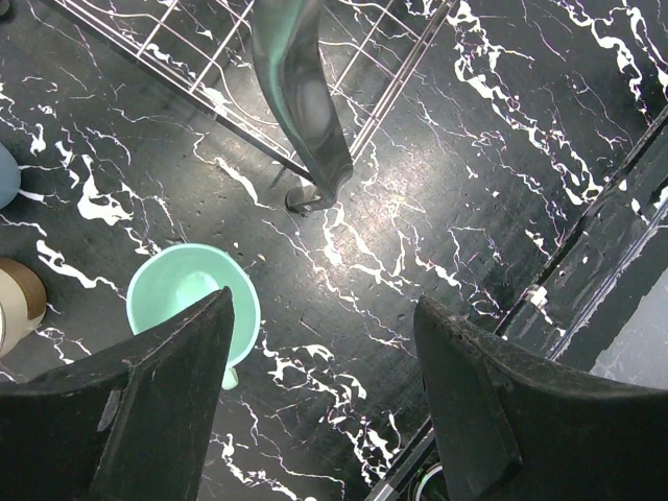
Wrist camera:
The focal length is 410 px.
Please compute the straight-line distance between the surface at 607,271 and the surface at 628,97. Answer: Somewhere around 7.6 inches.
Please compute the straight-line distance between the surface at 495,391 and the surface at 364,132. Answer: Somewhere around 12.6 inches.
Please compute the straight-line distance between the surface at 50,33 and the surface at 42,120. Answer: Somewhere around 2.5 inches.
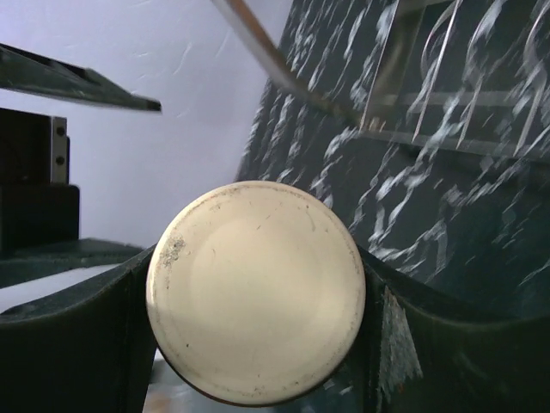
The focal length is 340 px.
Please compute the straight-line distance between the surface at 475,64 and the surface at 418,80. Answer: Somewhere around 2.2 inches.
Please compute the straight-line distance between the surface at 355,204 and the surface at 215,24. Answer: Somewhere around 16.2 inches.
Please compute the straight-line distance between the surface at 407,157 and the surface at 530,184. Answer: Somewhere around 4.4 inches.
